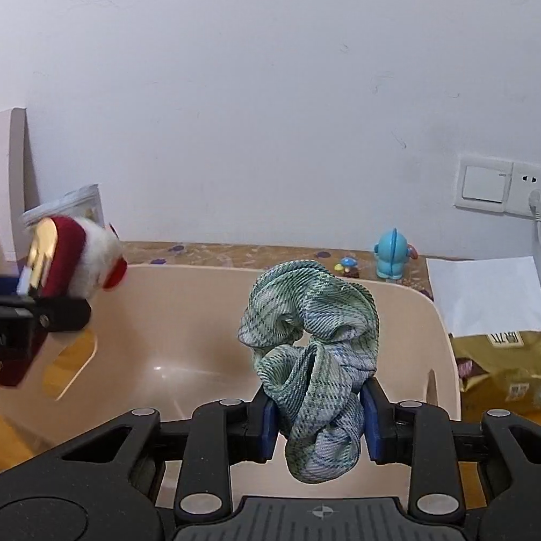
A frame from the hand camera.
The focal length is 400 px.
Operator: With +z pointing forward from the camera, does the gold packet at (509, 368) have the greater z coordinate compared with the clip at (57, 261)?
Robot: yes
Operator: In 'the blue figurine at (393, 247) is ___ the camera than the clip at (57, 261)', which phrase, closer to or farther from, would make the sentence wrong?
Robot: closer to
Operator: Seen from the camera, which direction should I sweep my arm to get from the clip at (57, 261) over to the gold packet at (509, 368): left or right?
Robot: right
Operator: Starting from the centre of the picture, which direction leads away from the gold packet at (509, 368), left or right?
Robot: left
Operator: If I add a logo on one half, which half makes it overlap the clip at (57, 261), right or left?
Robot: left
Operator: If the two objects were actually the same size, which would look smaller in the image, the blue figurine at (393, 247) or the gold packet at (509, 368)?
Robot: the blue figurine
